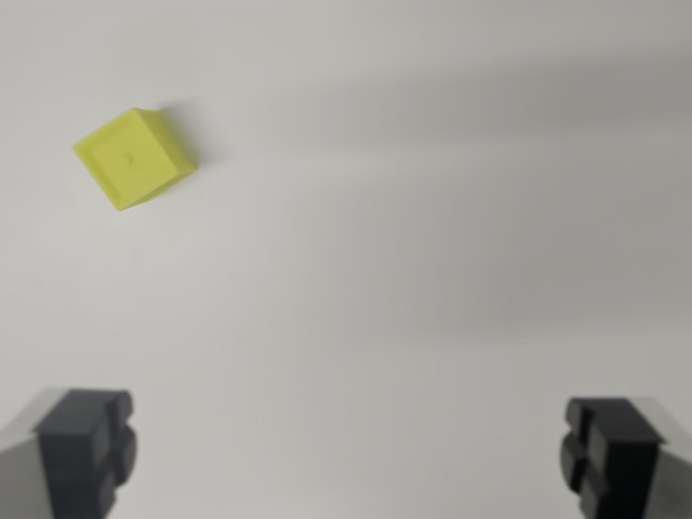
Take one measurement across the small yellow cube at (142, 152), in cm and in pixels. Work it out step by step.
True size ≈ 8.0 cm
Edge pixels: (96, 182), (179, 129)
Apparent size = √((179 − 96)² + (182 − 129)²) = 98 px
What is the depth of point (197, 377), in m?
0.48
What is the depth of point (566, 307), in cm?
48.0
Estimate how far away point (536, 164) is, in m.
0.45
